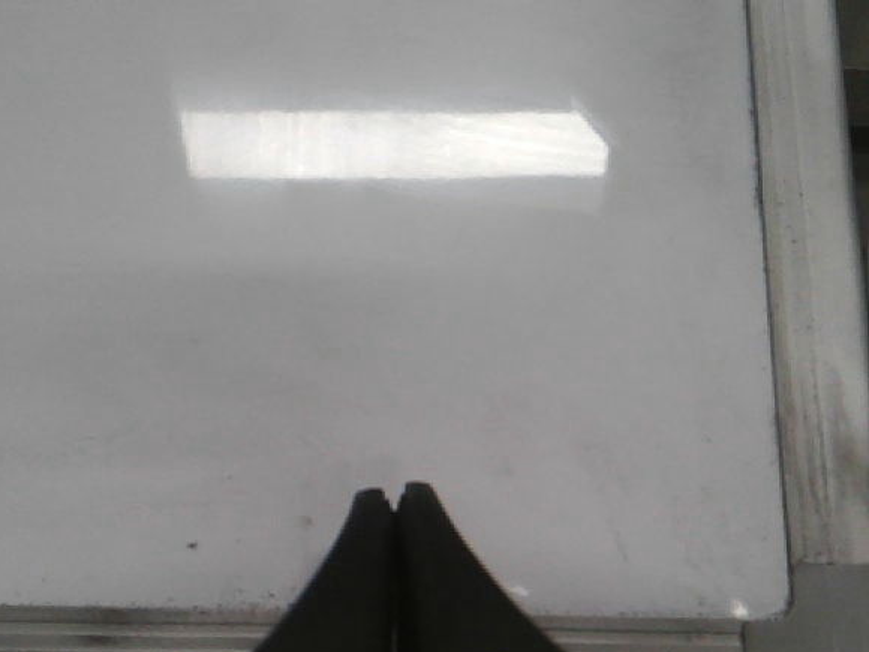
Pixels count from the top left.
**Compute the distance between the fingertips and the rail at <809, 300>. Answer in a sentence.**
Measured at the fingertips, my distance to the rail at <809, 300> is 4.2 in.

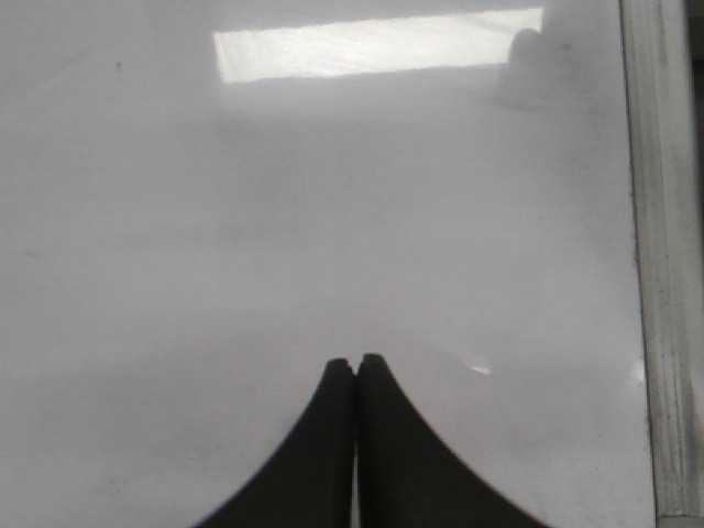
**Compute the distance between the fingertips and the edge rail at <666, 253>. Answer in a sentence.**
Measured at the fingertips, my distance to the edge rail at <666, 253> is 4.5 in.

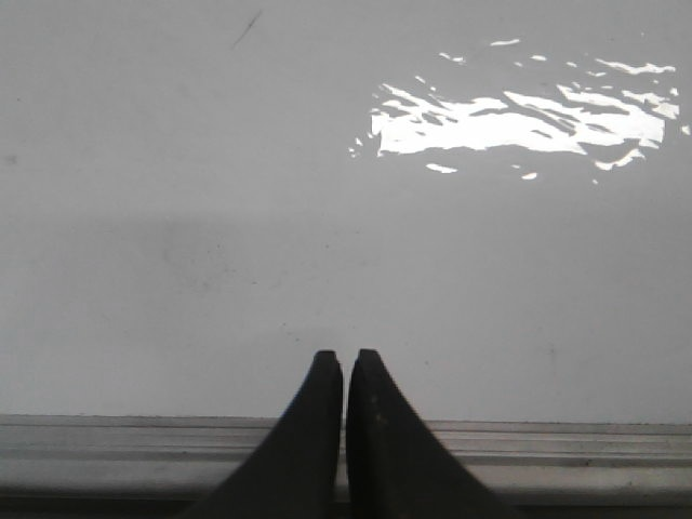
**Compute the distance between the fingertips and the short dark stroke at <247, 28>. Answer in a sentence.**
Measured at the fingertips, my distance to the short dark stroke at <247, 28> is 5.4 in.

